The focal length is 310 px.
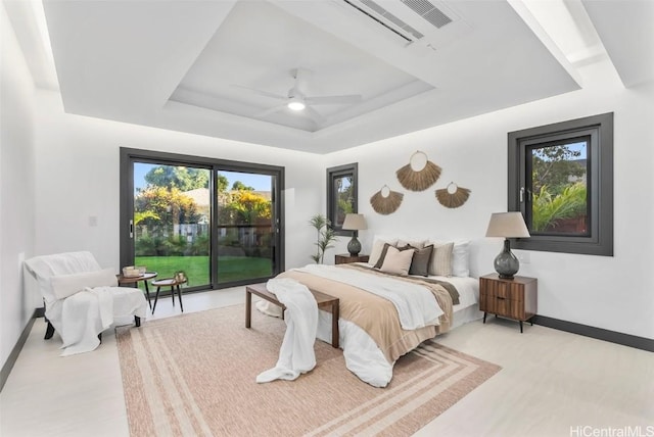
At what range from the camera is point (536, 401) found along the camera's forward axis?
85.1 inches

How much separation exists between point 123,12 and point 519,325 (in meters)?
4.67

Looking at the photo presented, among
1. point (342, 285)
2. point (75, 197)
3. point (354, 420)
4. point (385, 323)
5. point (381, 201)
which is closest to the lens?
point (354, 420)

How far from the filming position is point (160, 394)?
2.25 metres

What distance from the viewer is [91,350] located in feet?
9.66

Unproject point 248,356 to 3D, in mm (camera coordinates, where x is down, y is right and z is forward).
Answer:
(1257, -710, 2850)

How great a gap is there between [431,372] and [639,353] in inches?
80.4

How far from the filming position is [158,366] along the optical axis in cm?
267

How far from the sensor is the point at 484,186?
4141 mm

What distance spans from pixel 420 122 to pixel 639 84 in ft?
7.12

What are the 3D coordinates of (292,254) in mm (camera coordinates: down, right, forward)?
(743, -701, 6426)

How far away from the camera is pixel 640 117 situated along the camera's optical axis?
301 cm

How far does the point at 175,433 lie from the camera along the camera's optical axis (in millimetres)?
1845

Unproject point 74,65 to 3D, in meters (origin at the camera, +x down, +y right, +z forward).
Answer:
(-1.34, -2.22, 2.75)

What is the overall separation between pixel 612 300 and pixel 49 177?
657 cm

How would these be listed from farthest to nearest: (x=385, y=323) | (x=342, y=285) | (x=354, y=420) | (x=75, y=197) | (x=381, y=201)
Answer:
(x=381, y=201), (x=75, y=197), (x=342, y=285), (x=385, y=323), (x=354, y=420)

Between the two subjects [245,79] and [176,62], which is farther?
[245,79]

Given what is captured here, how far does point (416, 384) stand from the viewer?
2.39 metres

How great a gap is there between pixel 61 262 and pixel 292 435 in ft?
10.2

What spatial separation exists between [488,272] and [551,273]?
69cm

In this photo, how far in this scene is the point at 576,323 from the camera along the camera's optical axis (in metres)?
3.38

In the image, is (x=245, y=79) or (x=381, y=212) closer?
(x=245, y=79)

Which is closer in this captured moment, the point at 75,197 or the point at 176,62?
the point at 176,62
